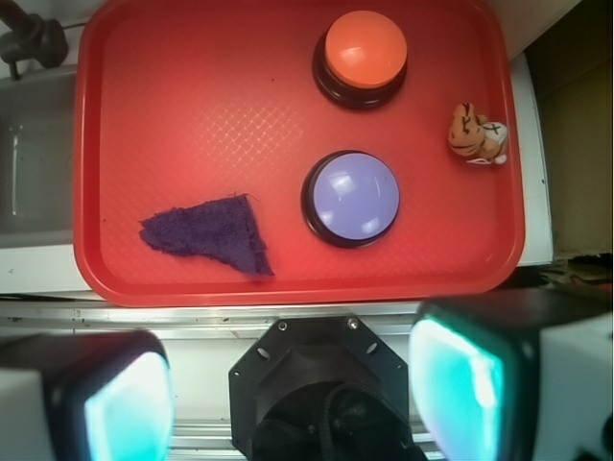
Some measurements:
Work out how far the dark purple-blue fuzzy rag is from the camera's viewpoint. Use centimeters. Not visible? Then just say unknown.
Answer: 27.3
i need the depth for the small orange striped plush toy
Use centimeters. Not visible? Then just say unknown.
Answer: 26.5
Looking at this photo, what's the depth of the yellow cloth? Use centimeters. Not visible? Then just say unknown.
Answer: unknown
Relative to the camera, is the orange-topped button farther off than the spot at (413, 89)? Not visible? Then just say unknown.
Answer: No
